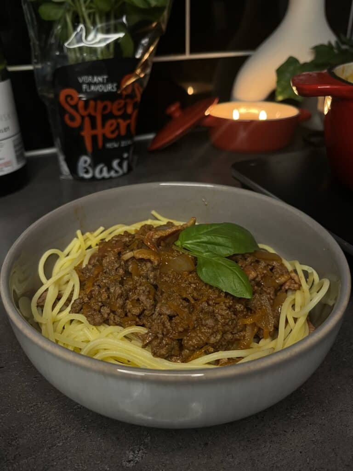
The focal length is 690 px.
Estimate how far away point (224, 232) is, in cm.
41.7
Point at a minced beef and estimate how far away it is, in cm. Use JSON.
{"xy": [178, 295], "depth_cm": 39.9}
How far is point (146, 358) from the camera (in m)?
0.382
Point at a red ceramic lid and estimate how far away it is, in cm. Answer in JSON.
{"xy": [180, 122], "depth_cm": 61.3}
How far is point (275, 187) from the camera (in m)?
0.502
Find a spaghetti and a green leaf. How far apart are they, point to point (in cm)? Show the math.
Spaghetti: at (128, 338), depth ≈ 40.4 cm
Green leaf: at (217, 239), depth ≈ 41.3 cm
Offset across the image ≈ 7.8 cm
Depth offset = 41.3 − 40.4 = 0.9 cm
Total distance = √(offset across the image² + depth offset²) = √(7.8² + 0.9²) = 7.9 cm
